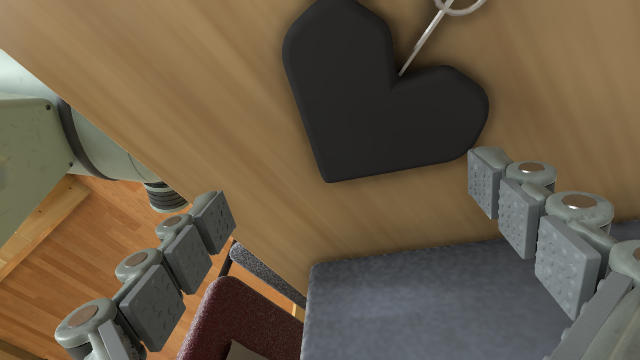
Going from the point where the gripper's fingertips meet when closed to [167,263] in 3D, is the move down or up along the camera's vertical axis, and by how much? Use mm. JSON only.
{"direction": "down", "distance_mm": 27}

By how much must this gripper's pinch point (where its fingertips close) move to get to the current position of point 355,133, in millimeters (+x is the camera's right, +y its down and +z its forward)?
(9, -31, 19)

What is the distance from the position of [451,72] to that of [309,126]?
7.6 centimetres

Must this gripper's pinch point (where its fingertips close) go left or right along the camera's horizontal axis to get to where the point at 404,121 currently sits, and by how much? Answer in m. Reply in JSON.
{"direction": "right", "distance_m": 0.035}

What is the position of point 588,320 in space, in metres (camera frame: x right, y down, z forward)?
(0.050, 0.026, 0.058)

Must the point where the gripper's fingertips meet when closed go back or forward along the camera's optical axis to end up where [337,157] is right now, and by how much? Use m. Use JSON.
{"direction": "forward", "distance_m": 0.028}

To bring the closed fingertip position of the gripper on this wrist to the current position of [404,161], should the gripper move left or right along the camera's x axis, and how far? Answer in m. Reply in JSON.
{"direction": "right", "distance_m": 0.038}

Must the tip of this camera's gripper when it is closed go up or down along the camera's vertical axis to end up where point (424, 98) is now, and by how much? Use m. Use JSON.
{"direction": "up", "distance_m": 0.047}

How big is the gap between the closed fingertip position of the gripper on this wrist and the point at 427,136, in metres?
0.06

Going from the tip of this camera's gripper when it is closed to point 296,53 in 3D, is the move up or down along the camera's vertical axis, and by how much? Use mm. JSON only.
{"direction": "up", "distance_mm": 66}

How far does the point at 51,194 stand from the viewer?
1.18 meters

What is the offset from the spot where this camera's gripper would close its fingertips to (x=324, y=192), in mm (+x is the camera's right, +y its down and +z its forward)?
(-7, 3, 60)

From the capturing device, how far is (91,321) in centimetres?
8.6

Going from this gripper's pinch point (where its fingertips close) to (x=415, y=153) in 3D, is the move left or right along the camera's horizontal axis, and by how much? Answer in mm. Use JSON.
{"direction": "right", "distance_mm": 44}

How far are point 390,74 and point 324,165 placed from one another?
0.06m

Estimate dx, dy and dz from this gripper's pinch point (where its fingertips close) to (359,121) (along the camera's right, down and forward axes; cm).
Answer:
(1.1, -3.7, 1.6)

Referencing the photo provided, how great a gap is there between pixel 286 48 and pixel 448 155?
10.4 centimetres

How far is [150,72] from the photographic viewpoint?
6.76 inches

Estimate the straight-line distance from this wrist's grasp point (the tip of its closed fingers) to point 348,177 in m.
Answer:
0.04

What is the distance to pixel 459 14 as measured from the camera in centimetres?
14.0
